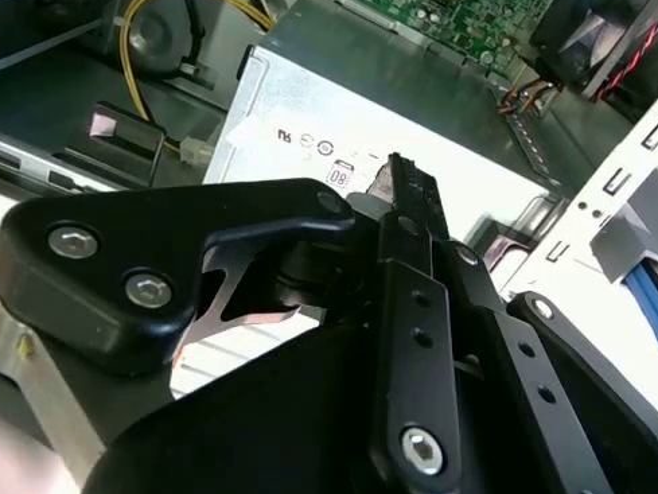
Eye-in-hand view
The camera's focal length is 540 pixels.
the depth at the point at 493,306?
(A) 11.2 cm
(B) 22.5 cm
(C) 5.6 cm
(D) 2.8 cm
(A) 11.2 cm
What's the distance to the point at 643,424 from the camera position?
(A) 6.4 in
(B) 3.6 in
(B) 3.6 in
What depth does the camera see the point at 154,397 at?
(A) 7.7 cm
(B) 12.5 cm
(A) 7.7 cm
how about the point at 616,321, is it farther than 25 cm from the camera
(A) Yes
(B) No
(A) Yes
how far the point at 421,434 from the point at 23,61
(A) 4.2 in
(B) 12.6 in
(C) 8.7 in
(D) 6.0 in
(B) 12.6 in
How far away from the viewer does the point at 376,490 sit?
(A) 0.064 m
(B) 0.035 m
(A) 0.064 m
